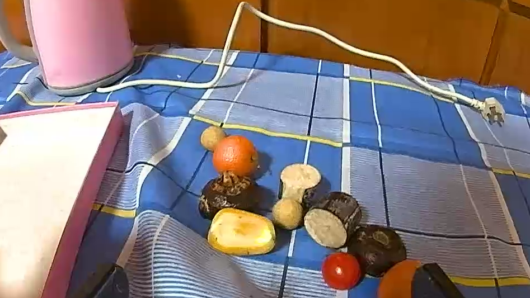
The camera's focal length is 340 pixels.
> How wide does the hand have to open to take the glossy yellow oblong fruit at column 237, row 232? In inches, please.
1.2 in
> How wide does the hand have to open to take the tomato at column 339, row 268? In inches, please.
1.0 in
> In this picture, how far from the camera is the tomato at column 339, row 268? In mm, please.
214 mm
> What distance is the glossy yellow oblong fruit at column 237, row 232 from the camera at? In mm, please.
228 mm
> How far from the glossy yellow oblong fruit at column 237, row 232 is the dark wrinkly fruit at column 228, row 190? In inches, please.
1.5 in
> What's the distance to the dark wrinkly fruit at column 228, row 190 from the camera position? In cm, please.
25.5 cm
